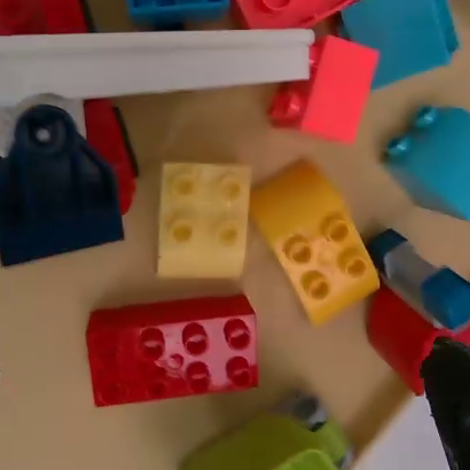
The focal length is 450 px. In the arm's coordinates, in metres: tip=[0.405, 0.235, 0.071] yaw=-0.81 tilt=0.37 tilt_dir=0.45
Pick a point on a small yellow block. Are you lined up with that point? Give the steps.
Small yellow block: at (203, 203)
Spot straight below the gripper: (184, 271)
Offset right in the image ~ 0.007 m
Offset up in the image ~ 0.026 m
Image right, in the arm's axes = (cos(yaw), sin(yaw)) = (cos(-0.81), sin(-0.81)) = (0.689, -0.724)
Image up, in the arm's axes = (-sin(yaw), cos(yaw)) = (0.724, 0.689)
Move = offset right * image right + offset up * image up = 0.007 * (0.689, -0.724) + 0.026 * (0.724, 0.689) = (0.024, 0.013) m
Target = tip + move = (0.405, 0.235) + (0.024, 0.013) = (0.429, 0.248) m
Distance to move = sqrt(0.024**2 + 0.013**2) = 0.027 m
Lined up (within 0.02 m)? 0.027 >= 0.02, so no
